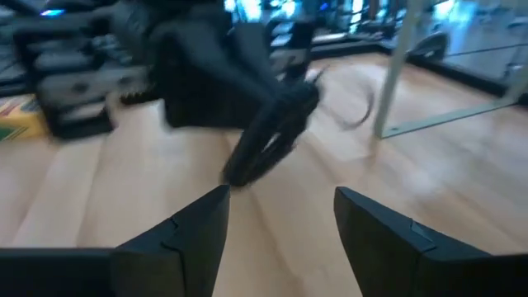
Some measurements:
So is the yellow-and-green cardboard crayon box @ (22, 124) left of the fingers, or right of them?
Left.

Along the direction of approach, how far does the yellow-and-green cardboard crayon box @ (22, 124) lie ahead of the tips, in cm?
21.1 centimeters.

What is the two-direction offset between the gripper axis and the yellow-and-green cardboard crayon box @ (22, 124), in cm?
29.7 centimeters left, then 2.6 centimeters down.

